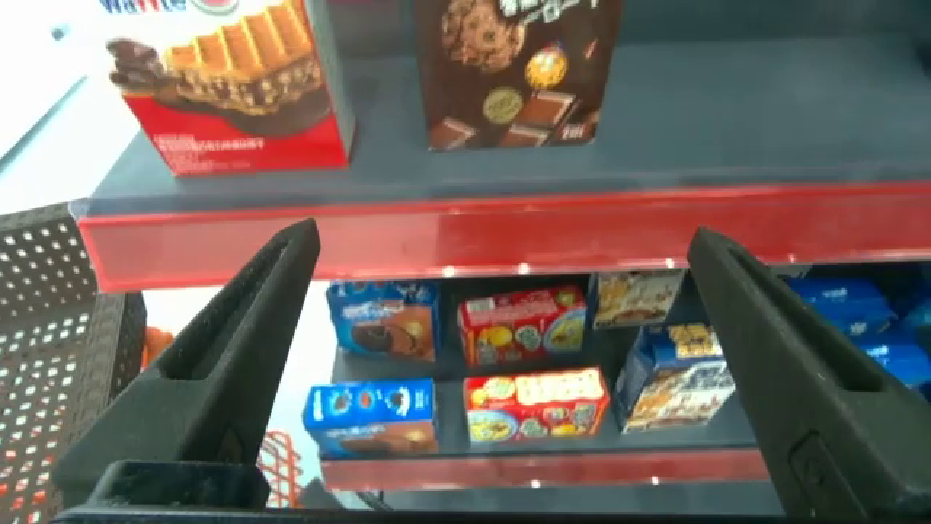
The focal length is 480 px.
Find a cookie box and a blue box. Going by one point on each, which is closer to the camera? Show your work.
Cookie box: pixel (525, 406), depth ~ 49.9 cm
Blue box: pixel (383, 312), depth ~ 58.0 cm
Compare the depths: 49.9 < 58.0
Answer: cookie box
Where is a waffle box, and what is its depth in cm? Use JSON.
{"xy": [221, 66], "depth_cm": 20.5}
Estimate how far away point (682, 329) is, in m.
0.466
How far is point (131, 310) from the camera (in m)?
0.295
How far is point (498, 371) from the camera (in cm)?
60.4
